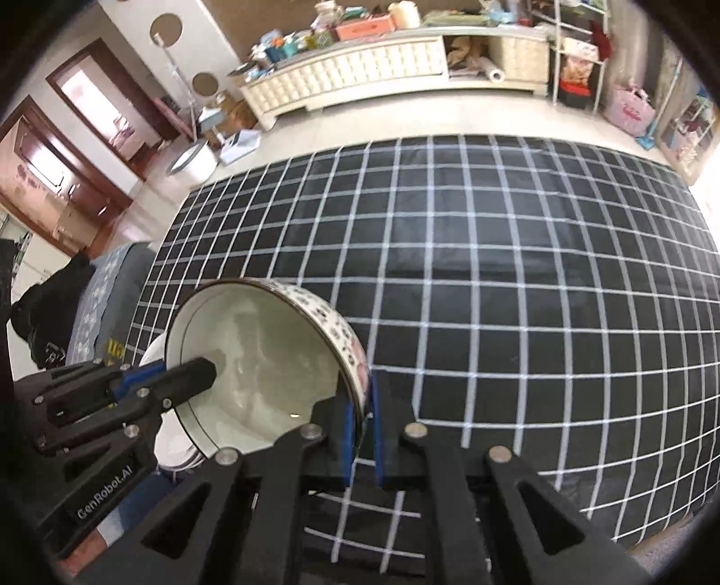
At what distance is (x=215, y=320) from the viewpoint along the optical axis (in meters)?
0.14

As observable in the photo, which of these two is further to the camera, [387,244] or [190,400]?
[387,244]

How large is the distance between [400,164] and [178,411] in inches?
15.58

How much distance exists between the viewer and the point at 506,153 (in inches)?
12.74

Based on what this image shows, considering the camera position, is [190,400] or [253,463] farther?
[190,400]

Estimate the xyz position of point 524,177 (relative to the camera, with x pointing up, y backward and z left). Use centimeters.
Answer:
(17.5, -30.0, -22.3)

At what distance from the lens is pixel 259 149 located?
1364mm

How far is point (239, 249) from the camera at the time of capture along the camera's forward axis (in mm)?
391

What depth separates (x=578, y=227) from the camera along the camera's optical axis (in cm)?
25.3

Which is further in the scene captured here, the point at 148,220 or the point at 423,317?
the point at 148,220

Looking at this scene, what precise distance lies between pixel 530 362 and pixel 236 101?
2.15 metres

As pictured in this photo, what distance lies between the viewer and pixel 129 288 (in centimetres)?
58.2

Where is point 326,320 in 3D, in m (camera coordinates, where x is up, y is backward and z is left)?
(-0.006, -0.108, 0.014)

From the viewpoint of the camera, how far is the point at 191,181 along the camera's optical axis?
1354 mm

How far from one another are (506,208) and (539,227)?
0.161 ft

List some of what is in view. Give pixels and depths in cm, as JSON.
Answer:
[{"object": "tablecloth", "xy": [495, 279], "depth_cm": 26.4}]

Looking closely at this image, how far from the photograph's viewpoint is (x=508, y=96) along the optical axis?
100.8 centimetres

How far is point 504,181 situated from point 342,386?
0.35m
